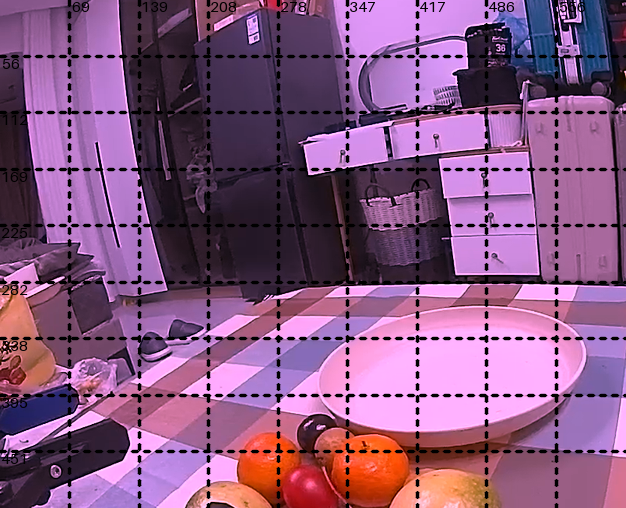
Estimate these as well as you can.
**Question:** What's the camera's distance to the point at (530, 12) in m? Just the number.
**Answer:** 1.69

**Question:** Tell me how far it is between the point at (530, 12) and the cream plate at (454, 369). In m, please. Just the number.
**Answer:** 1.88

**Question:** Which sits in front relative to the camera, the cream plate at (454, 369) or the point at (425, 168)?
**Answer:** cream plate at (454, 369)

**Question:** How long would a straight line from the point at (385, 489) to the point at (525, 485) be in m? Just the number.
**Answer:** 0.08

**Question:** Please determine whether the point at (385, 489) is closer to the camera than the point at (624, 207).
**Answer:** yes

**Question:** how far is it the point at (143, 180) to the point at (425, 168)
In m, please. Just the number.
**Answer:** 2.01

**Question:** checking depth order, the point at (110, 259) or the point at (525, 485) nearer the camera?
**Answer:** point at (525, 485)

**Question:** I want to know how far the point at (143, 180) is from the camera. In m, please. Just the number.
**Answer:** 3.26

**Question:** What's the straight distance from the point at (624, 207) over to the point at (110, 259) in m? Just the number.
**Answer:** 3.53

